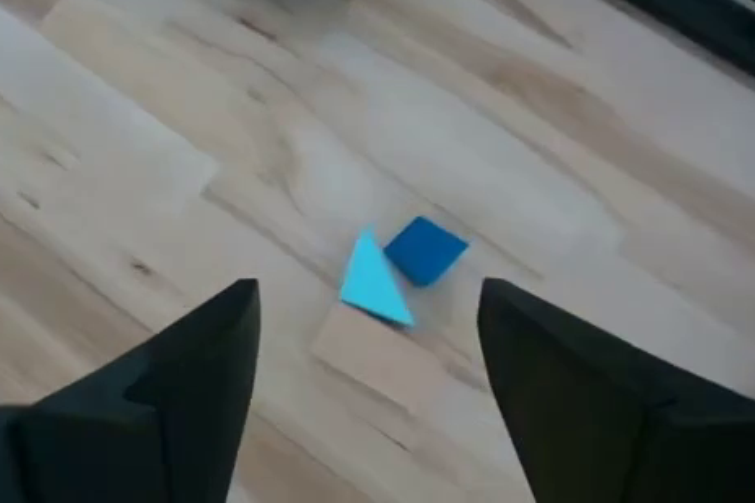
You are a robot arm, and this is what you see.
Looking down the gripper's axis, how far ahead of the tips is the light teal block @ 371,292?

136 millimeters.

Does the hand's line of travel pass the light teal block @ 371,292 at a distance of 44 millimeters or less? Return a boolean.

False

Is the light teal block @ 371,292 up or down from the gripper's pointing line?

Down.

